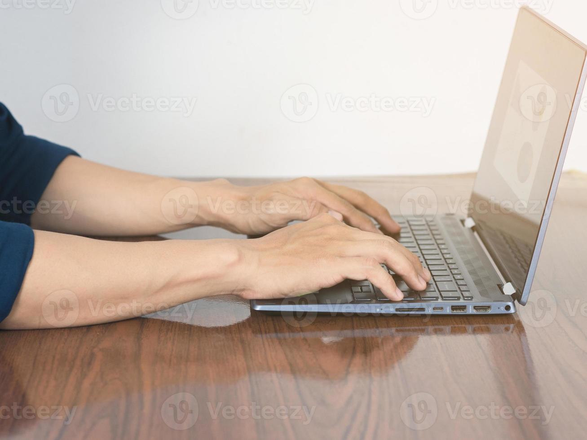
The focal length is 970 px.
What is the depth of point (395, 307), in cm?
82.0
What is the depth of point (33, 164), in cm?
99.1
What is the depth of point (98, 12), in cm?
126.1
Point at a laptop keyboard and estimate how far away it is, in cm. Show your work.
Pixel: (430, 259)
Endpoints: (353, 290), (452, 256)
Span in pixels = sqrt((452 - 353)^2 + (290 - 256)^2) = 105 px
True span: about 9.7 cm
Depth = focal length * true span / span in pixels = 970 * 9.7 / 105 = 89.6 cm
